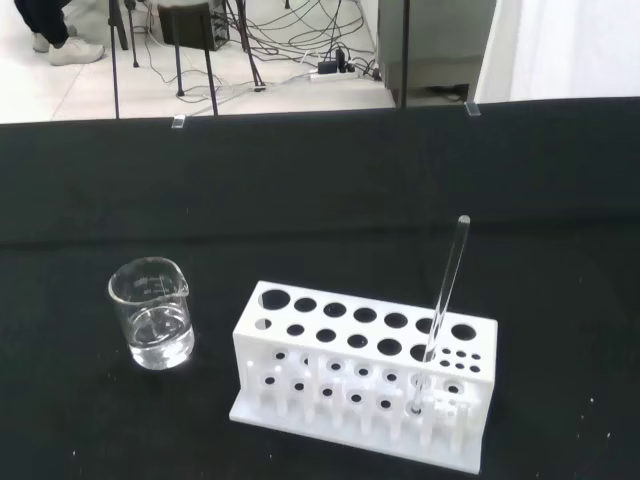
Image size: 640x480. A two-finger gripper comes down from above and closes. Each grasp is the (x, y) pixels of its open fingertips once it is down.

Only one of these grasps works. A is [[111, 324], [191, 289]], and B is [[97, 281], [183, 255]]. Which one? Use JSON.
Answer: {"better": "A", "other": "misses"}

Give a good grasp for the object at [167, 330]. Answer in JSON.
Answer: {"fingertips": [[103, 313], [196, 287]]}

